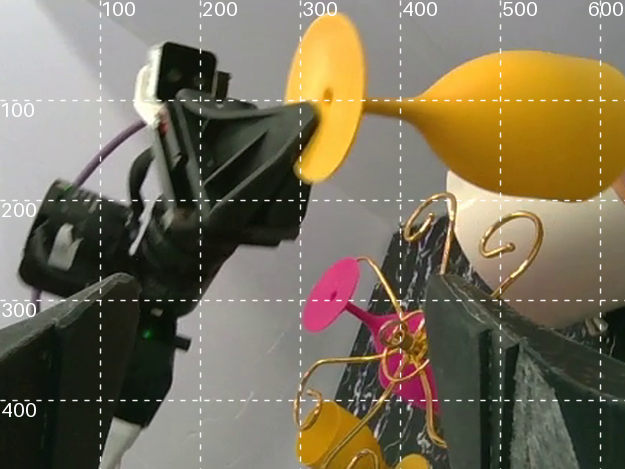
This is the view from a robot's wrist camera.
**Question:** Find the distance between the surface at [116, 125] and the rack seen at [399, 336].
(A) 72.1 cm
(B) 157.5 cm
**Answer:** (A)

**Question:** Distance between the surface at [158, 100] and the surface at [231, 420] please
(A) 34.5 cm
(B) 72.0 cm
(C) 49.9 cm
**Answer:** (B)

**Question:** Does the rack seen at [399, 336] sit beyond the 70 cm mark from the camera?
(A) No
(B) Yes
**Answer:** (A)

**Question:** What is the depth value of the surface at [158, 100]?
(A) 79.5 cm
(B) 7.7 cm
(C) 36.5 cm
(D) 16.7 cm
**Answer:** (C)

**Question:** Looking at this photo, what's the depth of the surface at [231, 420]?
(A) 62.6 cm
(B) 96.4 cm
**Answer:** (B)

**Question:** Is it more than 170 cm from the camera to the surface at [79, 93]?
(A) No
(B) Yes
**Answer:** (A)

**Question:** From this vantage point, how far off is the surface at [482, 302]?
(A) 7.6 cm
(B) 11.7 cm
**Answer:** (B)

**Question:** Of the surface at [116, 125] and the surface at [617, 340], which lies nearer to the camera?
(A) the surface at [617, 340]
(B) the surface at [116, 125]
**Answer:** (A)

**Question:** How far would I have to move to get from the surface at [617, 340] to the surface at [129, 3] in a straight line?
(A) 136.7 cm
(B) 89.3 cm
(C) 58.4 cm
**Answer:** (B)

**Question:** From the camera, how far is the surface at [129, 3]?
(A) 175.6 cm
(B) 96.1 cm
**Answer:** (B)

